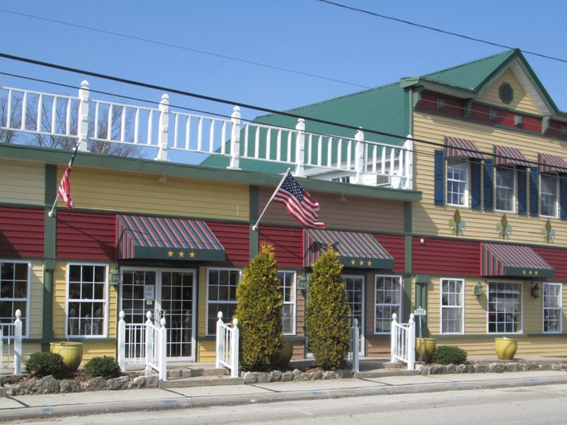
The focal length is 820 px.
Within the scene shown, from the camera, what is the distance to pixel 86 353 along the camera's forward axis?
57.7ft

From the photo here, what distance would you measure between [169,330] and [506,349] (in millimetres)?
10032

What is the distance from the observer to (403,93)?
25132mm

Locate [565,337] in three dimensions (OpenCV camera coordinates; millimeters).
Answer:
(9430, 4190, 27186)

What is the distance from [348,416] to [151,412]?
3348 millimetres

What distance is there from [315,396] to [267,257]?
11.1ft

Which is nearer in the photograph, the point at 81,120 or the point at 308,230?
the point at 81,120

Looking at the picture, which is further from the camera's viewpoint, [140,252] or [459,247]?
[459,247]

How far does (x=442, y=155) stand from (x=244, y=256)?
7.65m

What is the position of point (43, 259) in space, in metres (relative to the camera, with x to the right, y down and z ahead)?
(-5.05, 1.00, 17.19)

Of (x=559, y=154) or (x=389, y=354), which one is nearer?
(x=389, y=354)

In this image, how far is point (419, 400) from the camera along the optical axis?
1633 cm

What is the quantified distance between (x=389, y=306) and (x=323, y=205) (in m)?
3.58

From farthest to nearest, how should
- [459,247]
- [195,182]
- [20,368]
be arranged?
[459,247]
[195,182]
[20,368]

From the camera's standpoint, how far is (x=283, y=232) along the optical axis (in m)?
20.8

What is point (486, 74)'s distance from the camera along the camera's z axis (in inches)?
1004

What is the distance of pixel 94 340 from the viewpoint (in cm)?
1770

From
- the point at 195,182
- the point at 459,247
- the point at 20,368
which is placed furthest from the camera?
the point at 459,247

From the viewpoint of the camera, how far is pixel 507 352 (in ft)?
76.4

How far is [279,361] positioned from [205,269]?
2828mm

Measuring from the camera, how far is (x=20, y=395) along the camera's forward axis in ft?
48.0

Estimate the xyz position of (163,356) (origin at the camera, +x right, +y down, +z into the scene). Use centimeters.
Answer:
(-241, 289, 1644)

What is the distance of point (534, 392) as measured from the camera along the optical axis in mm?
18306
